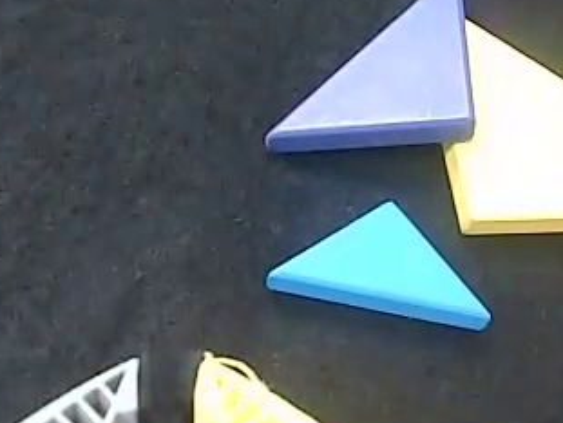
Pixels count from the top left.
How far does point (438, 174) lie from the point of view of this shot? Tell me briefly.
I'd estimate 207 millimeters.
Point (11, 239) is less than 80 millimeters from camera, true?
No.
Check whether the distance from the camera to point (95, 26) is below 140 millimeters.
No.
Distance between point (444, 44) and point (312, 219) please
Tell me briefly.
Approximately 53 millimeters.
